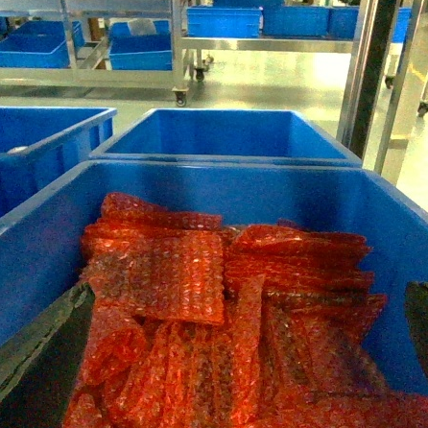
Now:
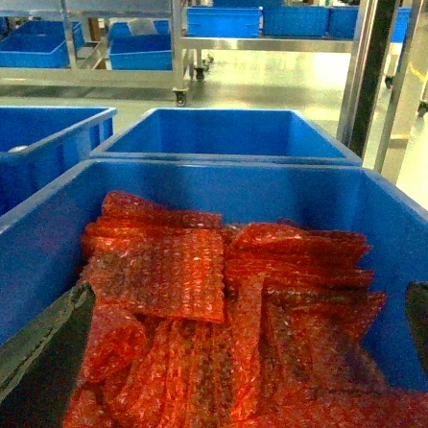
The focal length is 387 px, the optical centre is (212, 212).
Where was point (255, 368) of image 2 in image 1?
[255, 371]
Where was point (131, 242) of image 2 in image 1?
[131, 243]
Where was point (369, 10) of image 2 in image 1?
[370, 10]
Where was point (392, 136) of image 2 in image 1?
[393, 137]
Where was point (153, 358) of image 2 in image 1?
[152, 361]
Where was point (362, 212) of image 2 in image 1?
[362, 213]
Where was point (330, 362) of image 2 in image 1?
[331, 364]
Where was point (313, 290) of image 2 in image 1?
[313, 292]
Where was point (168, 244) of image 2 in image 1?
[167, 245]
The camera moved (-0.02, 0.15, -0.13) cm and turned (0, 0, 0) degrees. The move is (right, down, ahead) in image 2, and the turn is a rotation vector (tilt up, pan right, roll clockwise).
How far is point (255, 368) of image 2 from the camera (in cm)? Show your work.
Same point in image 1: (255, 371)
Lens distortion: small
With the camera's turn undone = (255, 371) rotated by (0, 0, 0) degrees = (255, 371)
Disparity in y = 371 - 368 = 3 px, too small to triangulate
Estimated depth ≈ 25.7 cm
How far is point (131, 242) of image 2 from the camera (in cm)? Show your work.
Same point in image 1: (131, 243)
Lens distortion: small
With the camera's turn undone = (131, 243) rotated by (0, 0, 0) degrees = (131, 243)
Disparity in y = 243 - 242 = 1 px, too small to triangulate
Estimated depth ≈ 40.3 cm
